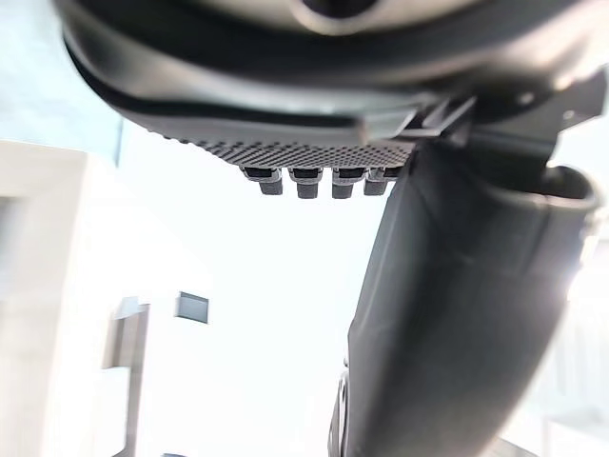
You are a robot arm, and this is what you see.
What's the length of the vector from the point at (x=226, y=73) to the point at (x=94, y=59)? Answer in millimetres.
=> Looks like 22 millimetres.
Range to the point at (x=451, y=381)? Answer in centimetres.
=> Maybe 5.4 centimetres.
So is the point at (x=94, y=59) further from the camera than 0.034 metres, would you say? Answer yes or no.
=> Yes.
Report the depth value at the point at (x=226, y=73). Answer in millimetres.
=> Close to 46 millimetres.
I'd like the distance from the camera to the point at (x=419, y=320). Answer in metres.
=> I'd say 0.053 metres.
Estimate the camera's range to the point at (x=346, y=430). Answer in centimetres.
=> It's 7.9 centimetres away.
